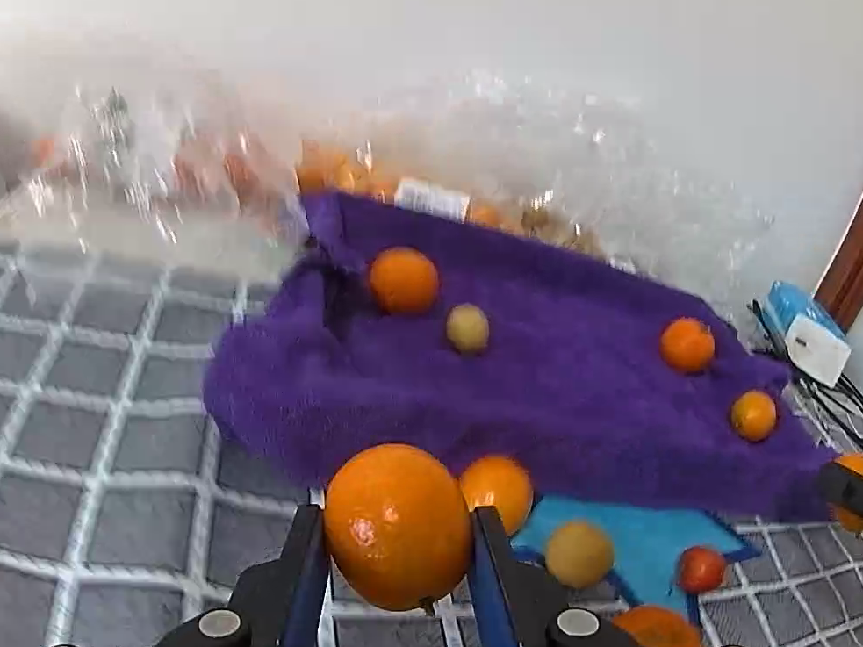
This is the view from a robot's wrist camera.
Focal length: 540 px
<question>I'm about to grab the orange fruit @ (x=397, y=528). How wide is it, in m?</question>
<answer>0.029 m</answer>
